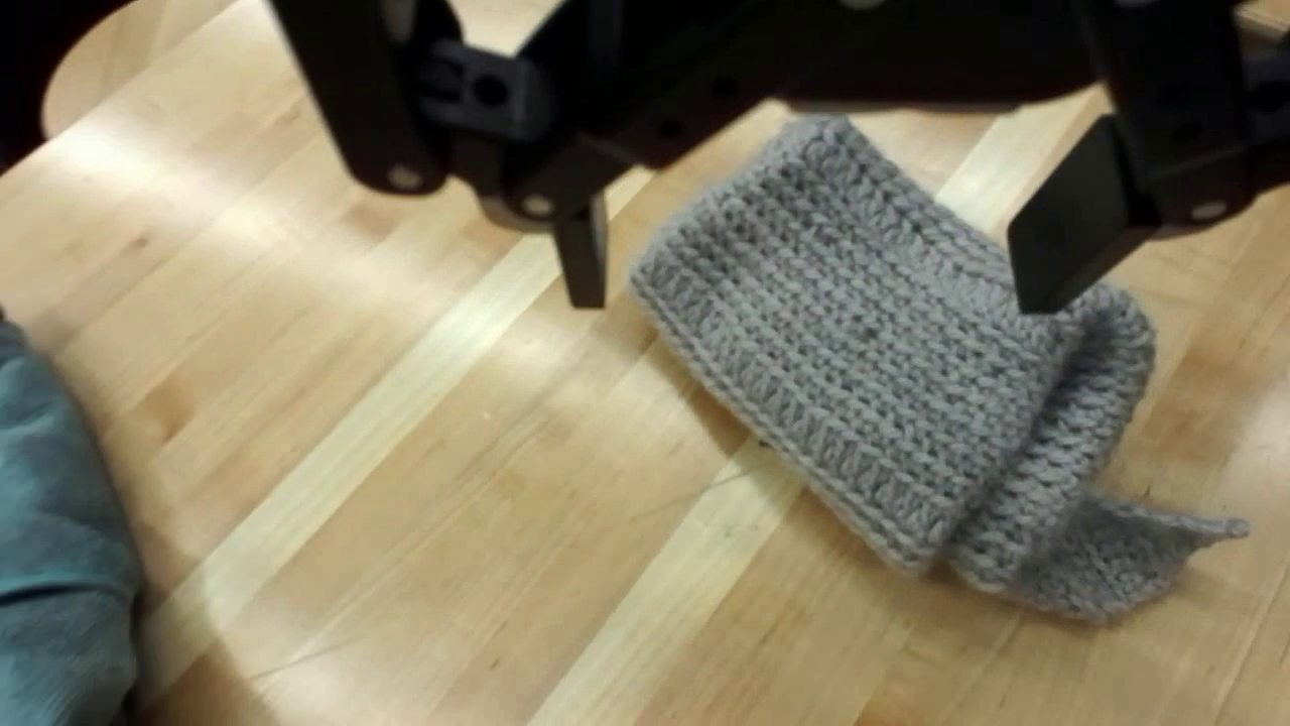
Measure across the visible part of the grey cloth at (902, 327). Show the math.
True span ≈ 17.3 cm
Endpoints: (742, 171), (1168, 585)
Span in pixels = √((1168 − 742)² + (585 − 171)²) = 594 px
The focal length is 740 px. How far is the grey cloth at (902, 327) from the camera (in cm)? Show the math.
Depth = focal length × true span / span in pixels = 740 × 17.3 / 594 = 21.6 cm
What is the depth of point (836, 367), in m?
0.218
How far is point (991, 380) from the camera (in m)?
0.209
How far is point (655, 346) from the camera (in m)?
0.255
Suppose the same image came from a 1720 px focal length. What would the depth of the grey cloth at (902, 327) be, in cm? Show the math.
Depth = focal length × true span / span in pixels = 1720 × 17.3 / 594 = 50.1 cm
